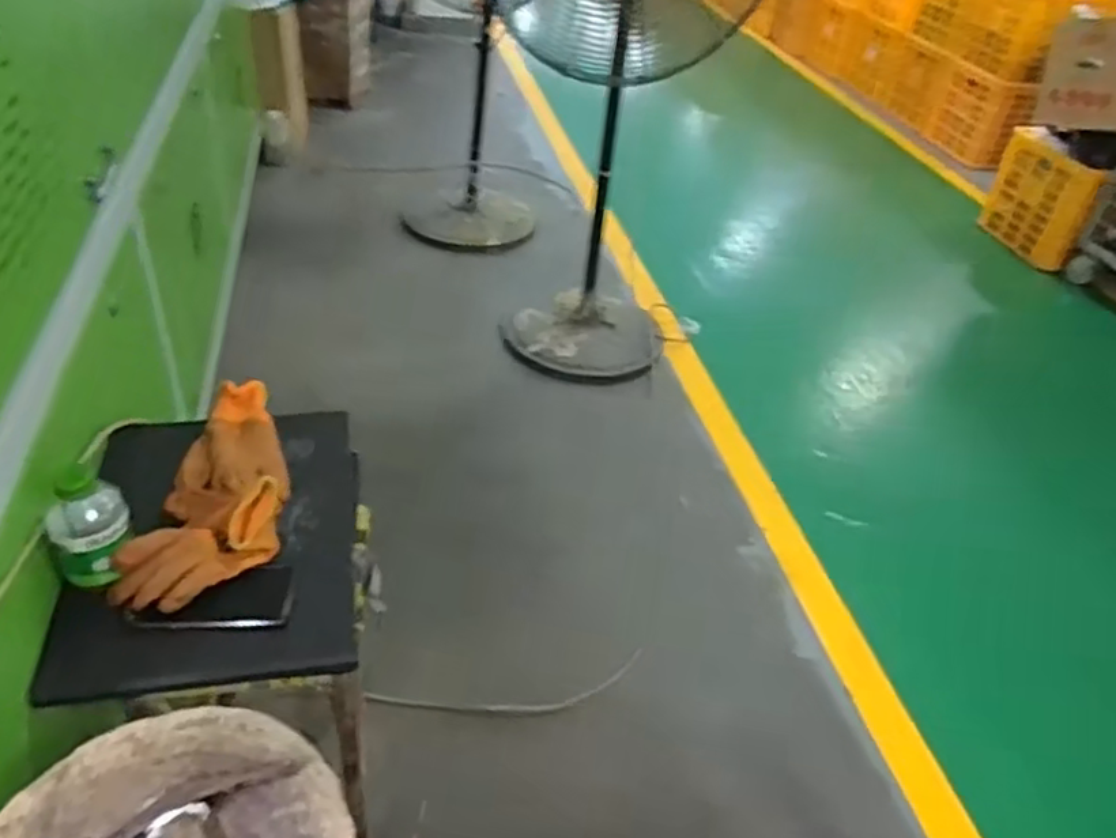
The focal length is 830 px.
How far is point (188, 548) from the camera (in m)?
0.87
